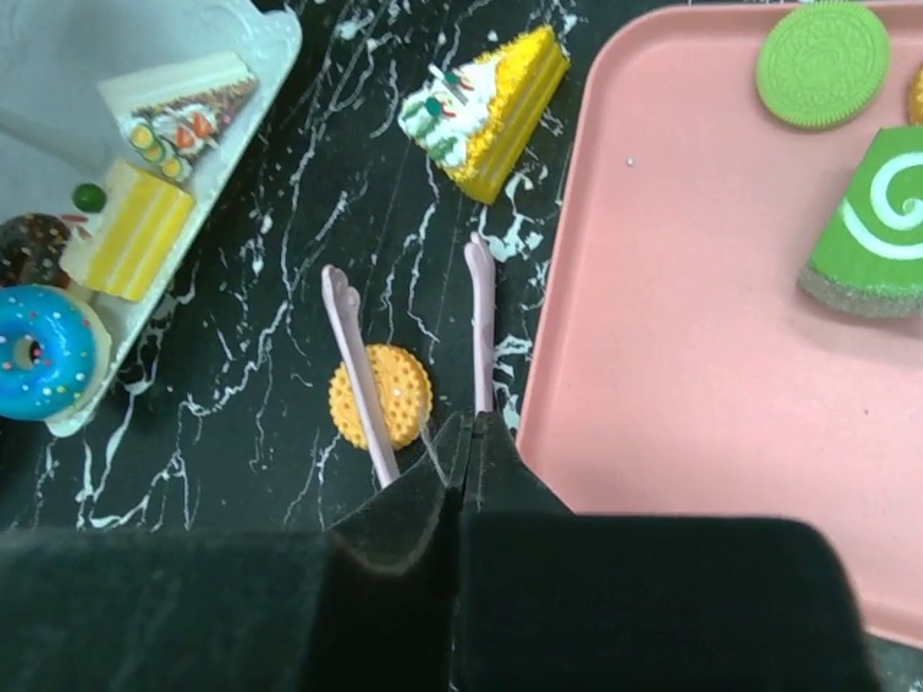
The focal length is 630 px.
Prompt: Need to move the gripper away from the pink-red tray at pixel column 915, row 433 — which way sideways should it go?
Response: left

Prompt: quick one: in the image, would the pink-red tray at pixel column 915, row 433 go down or up to get to the small green disc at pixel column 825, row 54?
Response: up

Prompt: i'm wondering: would 300 millimetres forward leave the fingertips short of the small green disc?
Response: no

Prompt: In the frame, are the jaws right or left of the small green disc?
Response: left

Prompt: Suppose the gripper extends 56 millimetres forward. Do the fingertips end up beyond the point level with the pink-red tray at pixel column 915, row 433?
Response: yes

